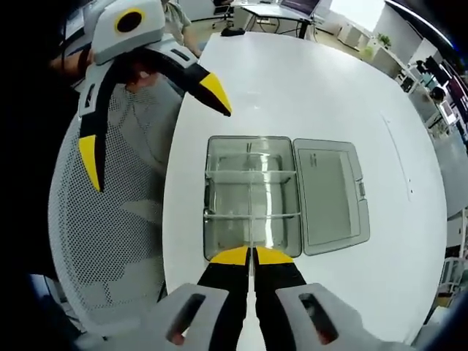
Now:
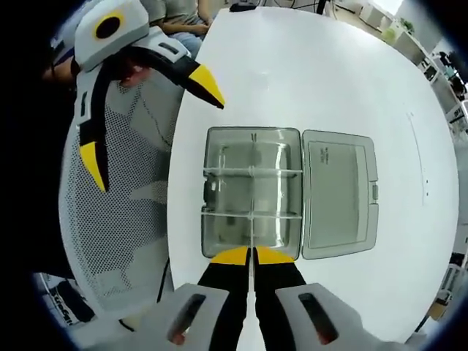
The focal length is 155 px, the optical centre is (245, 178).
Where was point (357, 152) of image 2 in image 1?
[341, 156]
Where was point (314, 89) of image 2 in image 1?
[300, 105]
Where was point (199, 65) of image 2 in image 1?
[208, 73]
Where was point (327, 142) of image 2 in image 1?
[315, 149]
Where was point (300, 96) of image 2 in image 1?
[288, 112]
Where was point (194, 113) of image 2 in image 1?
[193, 125]
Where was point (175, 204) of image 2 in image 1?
[172, 212]
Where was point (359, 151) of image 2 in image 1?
[343, 155]
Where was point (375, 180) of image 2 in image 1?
[360, 179]
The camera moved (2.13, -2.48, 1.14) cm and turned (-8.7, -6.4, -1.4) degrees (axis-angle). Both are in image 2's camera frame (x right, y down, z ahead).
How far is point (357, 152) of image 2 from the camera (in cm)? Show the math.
Same point in image 1: (341, 156)
Lens distortion: too large to triangulate
Depth ~ 17.7 cm
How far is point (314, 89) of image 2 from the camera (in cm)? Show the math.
Same point in image 1: (300, 105)
Lens distortion: too large to triangulate
Depth ~ 23.8 cm
